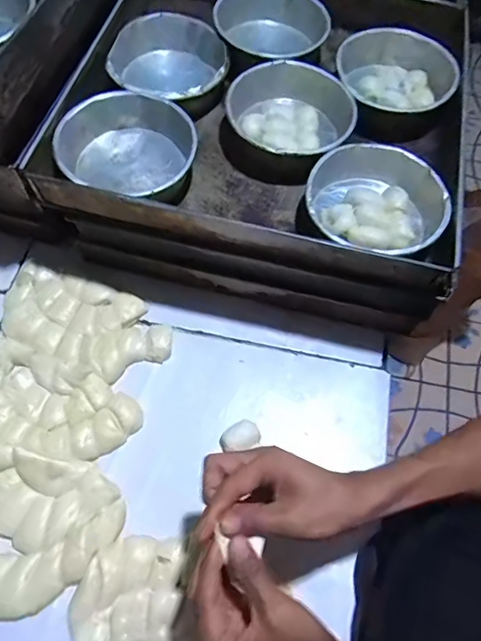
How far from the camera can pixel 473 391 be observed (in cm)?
149.4

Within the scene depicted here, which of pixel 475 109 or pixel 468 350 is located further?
pixel 475 109

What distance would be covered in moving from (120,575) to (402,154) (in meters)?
0.539

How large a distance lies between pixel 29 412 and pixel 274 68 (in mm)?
516

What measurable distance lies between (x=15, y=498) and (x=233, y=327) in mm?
311

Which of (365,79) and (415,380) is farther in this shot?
(415,380)

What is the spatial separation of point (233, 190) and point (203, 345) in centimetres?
19.5

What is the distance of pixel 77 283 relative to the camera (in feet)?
1.998

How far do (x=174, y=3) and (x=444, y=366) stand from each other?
4.187 ft

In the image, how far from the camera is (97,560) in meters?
0.471

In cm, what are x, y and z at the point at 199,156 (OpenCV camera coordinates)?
(-5.0, -20.4, 57.6)

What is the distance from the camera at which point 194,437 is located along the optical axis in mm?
542

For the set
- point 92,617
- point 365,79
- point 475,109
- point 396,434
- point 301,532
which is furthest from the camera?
point 475,109

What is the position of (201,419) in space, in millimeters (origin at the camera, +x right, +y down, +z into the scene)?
(-46, 116, 551)

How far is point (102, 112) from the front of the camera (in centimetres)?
56.2

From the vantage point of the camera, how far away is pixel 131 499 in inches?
19.77

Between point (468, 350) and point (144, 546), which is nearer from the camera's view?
point (144, 546)

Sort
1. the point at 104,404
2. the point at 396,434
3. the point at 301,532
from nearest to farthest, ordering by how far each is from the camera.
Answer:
the point at 301,532, the point at 104,404, the point at 396,434

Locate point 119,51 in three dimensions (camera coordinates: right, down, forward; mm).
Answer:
(-165, -366, 626)

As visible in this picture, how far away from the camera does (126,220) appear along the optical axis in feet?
1.701

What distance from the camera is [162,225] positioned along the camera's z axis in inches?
20.12

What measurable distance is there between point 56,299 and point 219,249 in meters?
0.234

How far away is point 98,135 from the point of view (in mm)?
583
